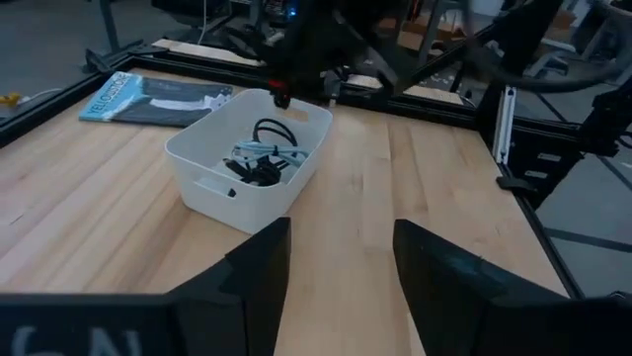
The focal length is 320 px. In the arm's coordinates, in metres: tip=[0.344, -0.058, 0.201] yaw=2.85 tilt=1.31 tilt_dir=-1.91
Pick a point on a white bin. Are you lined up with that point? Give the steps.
White bin: at (198, 147)
Spot straight below the gripper: below the image
Offset right in the image ~ -0.138 m
Offset up in the image ~ 0.268 m
Image right, in the arm's axes = (cos(yaw), sin(yaw)) = (cos(2.85), sin(2.85)) = (-0.958, 0.287)
Image up, in the arm's axes = (-sin(yaw), cos(yaw)) = (-0.287, -0.958)
Move = offset right * image right + offset up * image up = -0.138 * (-0.958, 0.287) + 0.268 * (-0.287, -0.958) = (0.055, -0.296) m
Target = tip + move = (0.344, -0.058) + (0.055, -0.296) = (0.399, -0.354) m
Length of the move = sqrt(0.055**2 + (-0.296)**2) = 0.301 m
Lined up (within 0.02 m)? 0.301 >= 0.02, so no
